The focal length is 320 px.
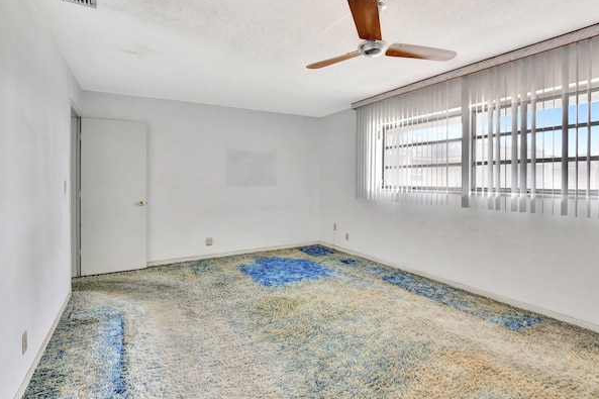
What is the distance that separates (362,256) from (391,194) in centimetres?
121

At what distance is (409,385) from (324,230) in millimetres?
4139

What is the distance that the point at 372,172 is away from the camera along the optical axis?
15.7 feet

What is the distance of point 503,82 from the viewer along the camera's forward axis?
3.09m

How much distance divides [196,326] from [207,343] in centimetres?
33

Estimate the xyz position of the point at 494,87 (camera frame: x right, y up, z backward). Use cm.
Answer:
(195, 112, -317)

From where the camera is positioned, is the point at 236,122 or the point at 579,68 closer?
the point at 579,68

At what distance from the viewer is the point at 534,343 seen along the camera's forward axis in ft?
8.11

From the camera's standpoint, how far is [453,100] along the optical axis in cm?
362

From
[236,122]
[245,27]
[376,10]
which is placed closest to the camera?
[376,10]

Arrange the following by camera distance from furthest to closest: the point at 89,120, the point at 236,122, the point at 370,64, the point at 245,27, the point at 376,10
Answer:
1. the point at 236,122
2. the point at 89,120
3. the point at 370,64
4. the point at 245,27
5. the point at 376,10

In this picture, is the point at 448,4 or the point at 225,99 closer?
the point at 448,4

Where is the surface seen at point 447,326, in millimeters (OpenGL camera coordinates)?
(1270, -1087, -2752)

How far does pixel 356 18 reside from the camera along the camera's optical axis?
1978mm

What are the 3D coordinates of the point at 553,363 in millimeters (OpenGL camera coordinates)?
(1749, -1127, -2221)

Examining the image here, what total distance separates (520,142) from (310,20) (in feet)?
7.31

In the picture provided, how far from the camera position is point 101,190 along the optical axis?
13.9ft

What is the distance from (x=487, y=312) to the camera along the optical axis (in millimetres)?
3040

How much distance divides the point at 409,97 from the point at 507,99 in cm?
124

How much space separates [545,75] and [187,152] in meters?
4.44

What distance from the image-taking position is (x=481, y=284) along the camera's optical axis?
3499 millimetres

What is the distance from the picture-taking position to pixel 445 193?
3.76m

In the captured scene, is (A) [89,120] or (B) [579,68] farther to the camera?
(A) [89,120]
